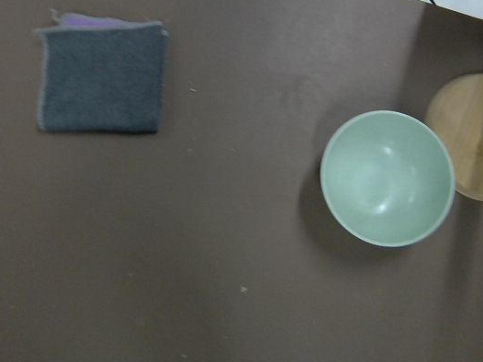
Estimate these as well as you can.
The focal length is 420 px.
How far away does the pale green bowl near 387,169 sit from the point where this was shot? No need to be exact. I'd say 0.46 m.
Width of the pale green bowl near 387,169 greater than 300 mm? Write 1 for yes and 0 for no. 0
